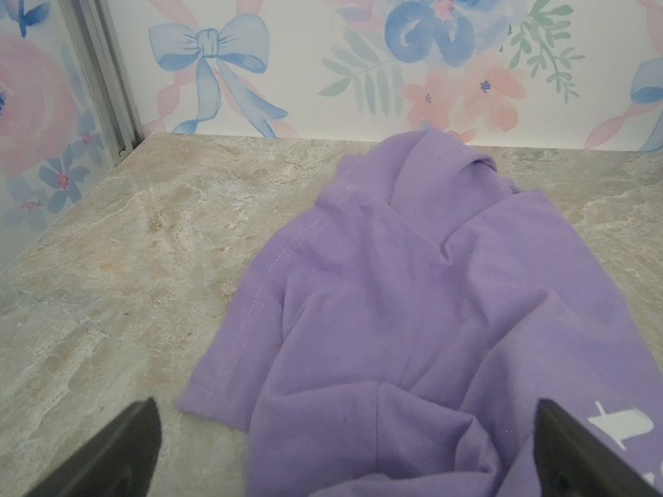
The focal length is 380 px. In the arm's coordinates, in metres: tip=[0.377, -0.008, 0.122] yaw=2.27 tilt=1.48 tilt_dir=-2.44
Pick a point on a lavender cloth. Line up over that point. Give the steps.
Lavender cloth: pixel (429, 304)
Spot straight below the gripper: below the image
Gap right in the image: about 0.058 m
Gap up in the image: about 0.120 m
Image right, in the arm's axes = (cos(yaw), sin(yaw)) = (cos(2.27), sin(2.27)) = (-0.644, 0.765)
Image up, in the arm's axes = (-sin(yaw), cos(yaw)) = (-0.765, -0.644)
Move = gap right * image right + gap up * image up = 0.058 * (-0.644, 0.765) + 0.120 * (-0.765, -0.644) = (-0.129, -0.033) m
New position = tip + move = (0.377, -0.008) + (-0.129, -0.033) = (0.248, -0.041) m
Distance to move = sqrt((-0.129)^2 + (-0.033)^2) = 0.133 m
Lined up already (within 0.02 m)? 0.133 >= 0.02, so no
